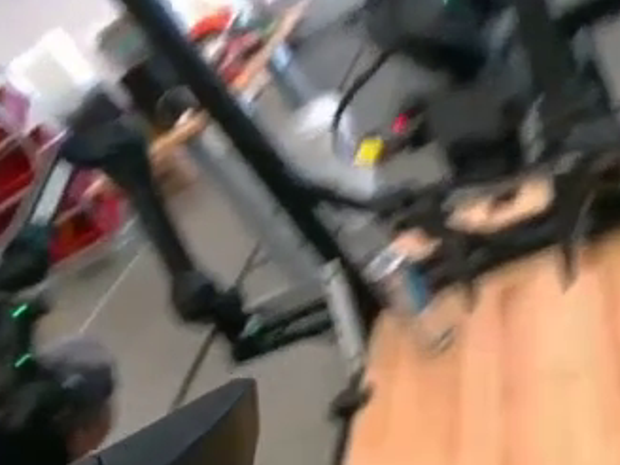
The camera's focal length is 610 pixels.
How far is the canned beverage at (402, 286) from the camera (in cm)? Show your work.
Real size ≈ 14.5 cm
Edges: (377, 253), (448, 344)
Size in pixels = √((448 − 377)² + (344 − 253)²) = 115 px
Depth = focal length × real size ÷ size in pixels = 610 × 14.5 ÷ 115 = 76.9 cm
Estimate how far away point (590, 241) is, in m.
0.768
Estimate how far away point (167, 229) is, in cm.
92.4
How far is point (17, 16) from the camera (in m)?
3.557
